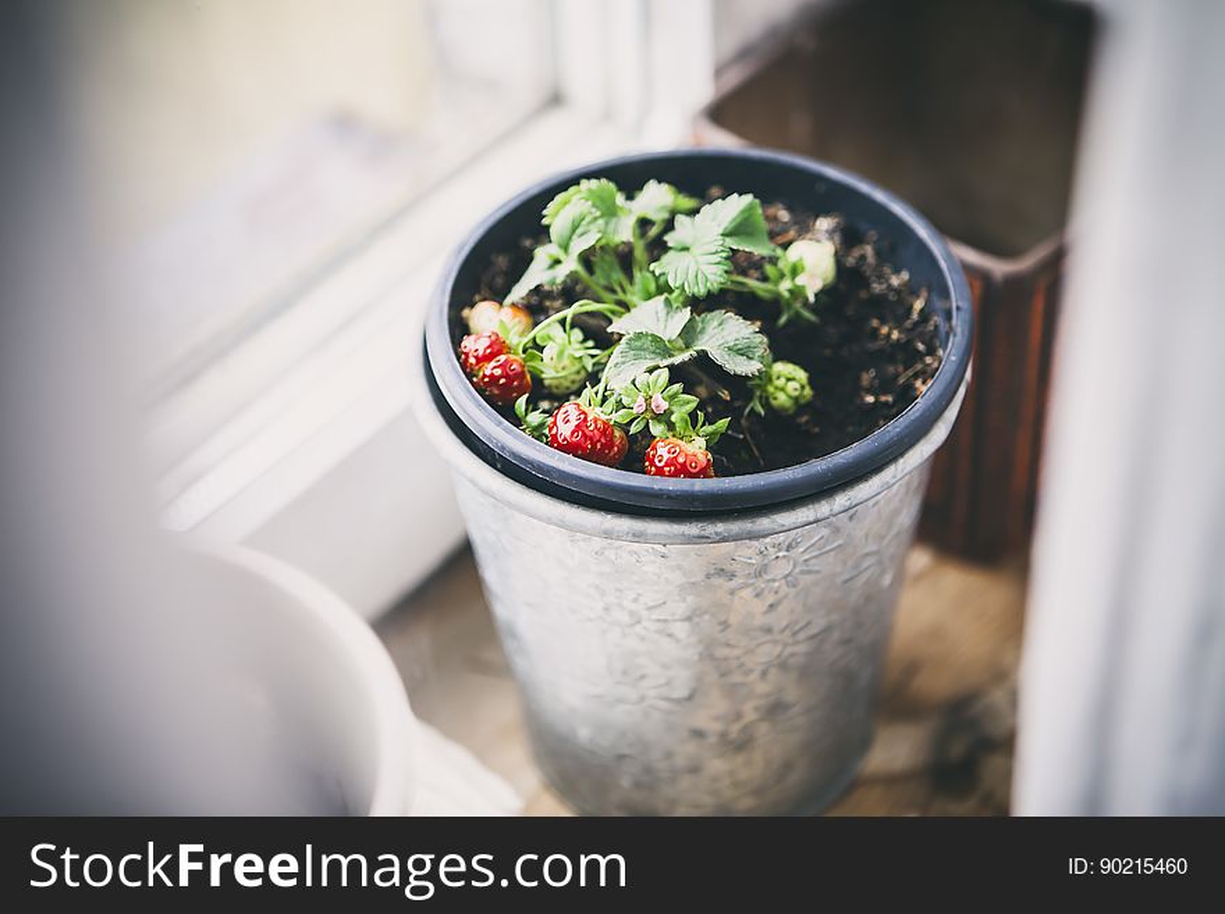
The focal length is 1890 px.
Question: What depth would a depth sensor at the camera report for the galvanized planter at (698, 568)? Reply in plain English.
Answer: Its depth is about 525 mm.

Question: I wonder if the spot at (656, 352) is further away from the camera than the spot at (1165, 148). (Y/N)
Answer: Y

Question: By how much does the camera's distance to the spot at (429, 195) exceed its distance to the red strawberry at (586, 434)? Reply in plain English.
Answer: About 200 mm.

